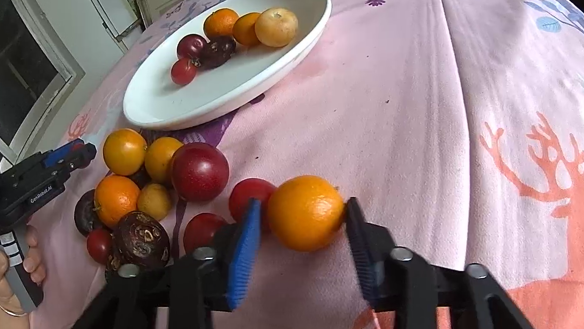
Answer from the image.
Q1. Could the gripper sweep through the whole left half of the photo and hit the yellow fruit located at 159,154?
A1. yes

Q2. Cropping in from just one edge, from which edge, top or bottom, would the yellow fruit located at 159,154 survive longer than the orange located at 305,208?
A2. bottom

Q3. If a function returns true when its first argument is nearer the camera, does `check(the orange located at 305,208, the yellow fruit located at 159,154)` return true?
A3. yes

Q4. If a caption for this image read 'the yellow fruit located at 159,154 is on the right, the orange located at 305,208 is on the left', would the caption contain an error?
A4. yes

Q5. Which half of the photo could you skip when looking for the part of the white plate located at 154,103, right or left?
A5. right

